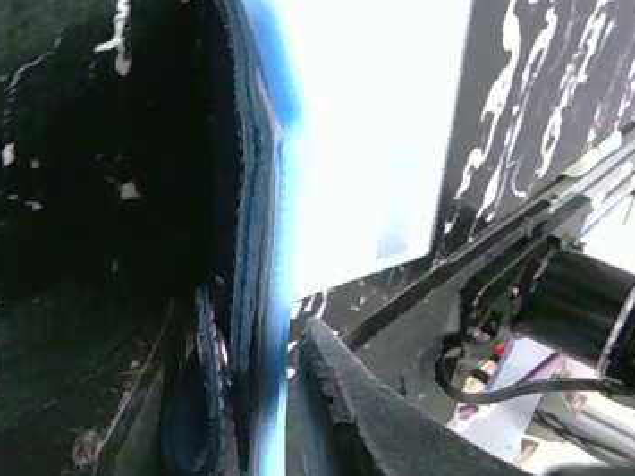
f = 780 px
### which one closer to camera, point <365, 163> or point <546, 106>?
point <365, 163>

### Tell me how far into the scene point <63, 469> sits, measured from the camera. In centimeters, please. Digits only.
7.4

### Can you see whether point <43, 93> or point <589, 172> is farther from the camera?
point <589, 172>

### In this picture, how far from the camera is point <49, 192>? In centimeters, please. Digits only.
14.6

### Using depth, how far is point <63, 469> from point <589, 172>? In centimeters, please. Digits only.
54.1

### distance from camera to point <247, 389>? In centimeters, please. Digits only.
13.9

